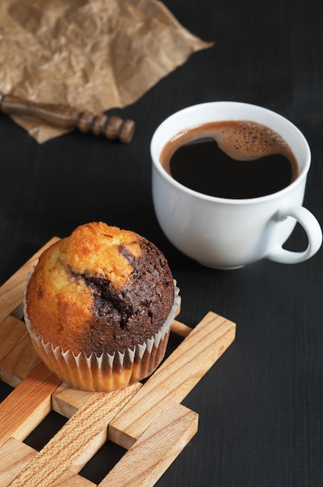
The wooden slat at <173, 377> is approximately 1.8 centimetres in width.
The marble muffin has a width of 7.5 centimetres.
Measured along its longest side, the rim of coffee cup at <203, 120> is about 8.4 centimetres.
Looking at the white paper cupcake liner and the rim of coffee cup at <203, 120>, the one further back is the rim of coffee cup.
